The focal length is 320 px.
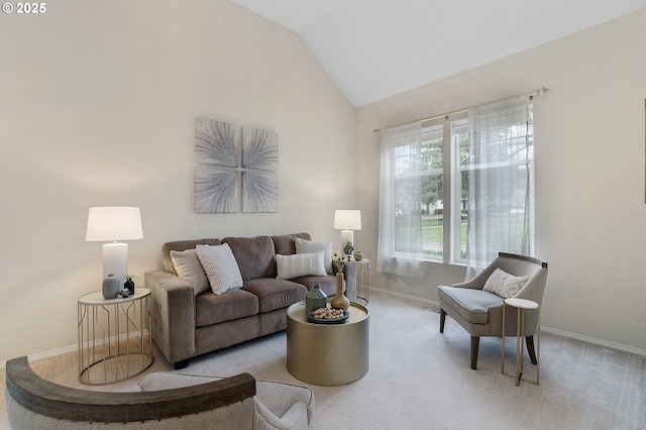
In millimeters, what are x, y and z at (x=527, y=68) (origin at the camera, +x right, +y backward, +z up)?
(2153, -3369, 1547)

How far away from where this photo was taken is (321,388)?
7.18 ft

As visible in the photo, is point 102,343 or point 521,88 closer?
point 102,343

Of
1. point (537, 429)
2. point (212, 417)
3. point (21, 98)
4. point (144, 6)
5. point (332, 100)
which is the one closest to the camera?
point (212, 417)

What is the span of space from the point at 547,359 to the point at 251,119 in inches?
150

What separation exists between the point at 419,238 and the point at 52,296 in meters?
3.88

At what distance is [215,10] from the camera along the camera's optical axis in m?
3.55

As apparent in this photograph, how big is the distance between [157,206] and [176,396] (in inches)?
114

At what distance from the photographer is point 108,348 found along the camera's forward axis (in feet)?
9.23

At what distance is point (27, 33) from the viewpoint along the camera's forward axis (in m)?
2.53

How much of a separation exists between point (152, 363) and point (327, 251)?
2079 millimetres

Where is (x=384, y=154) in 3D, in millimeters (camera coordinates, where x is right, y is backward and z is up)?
(882, -4621, 868)

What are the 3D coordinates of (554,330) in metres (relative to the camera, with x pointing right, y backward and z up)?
(2.32, -3.20, -1.16)

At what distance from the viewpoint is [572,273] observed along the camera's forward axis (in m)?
3.10

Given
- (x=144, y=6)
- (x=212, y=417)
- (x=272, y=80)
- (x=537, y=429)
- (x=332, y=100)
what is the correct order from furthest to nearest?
(x=332, y=100) > (x=272, y=80) > (x=144, y=6) > (x=537, y=429) > (x=212, y=417)

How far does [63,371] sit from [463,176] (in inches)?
172

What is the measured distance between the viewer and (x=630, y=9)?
2766 millimetres

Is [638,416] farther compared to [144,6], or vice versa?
[144,6]

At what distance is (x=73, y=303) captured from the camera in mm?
2760

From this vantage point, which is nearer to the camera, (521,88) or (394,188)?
(521,88)

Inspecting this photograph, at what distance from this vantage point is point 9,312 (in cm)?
249

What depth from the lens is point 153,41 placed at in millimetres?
3137

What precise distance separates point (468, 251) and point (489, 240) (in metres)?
0.26
